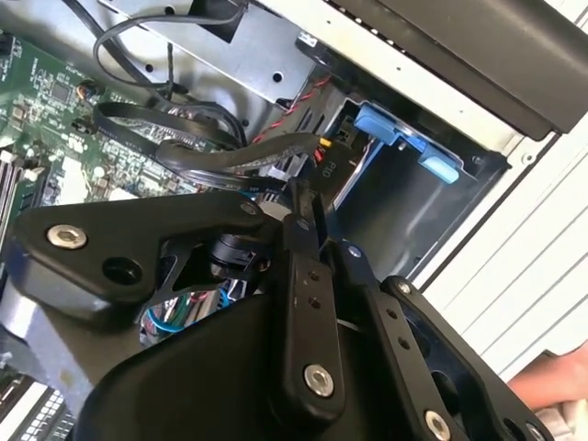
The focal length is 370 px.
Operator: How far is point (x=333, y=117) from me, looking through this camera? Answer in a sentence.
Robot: Point (x=333, y=117) sits about 14.8cm away.
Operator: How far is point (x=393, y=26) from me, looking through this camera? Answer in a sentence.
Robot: Point (x=393, y=26) sits about 11.8cm away.
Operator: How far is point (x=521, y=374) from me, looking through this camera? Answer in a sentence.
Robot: Point (x=521, y=374) sits about 59.5cm away.
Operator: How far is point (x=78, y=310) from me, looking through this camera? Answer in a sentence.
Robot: Point (x=78, y=310) sits about 6.6cm away.
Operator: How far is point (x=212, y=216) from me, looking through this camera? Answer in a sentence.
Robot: Point (x=212, y=216) sits about 10.1cm away.
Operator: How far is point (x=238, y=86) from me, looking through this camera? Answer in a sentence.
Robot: Point (x=238, y=86) sits about 27.8cm away.
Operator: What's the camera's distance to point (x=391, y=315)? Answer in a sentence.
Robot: It's roughly 9.5cm from the lens.
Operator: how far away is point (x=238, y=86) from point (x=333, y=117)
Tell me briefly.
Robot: 15.4cm or so.
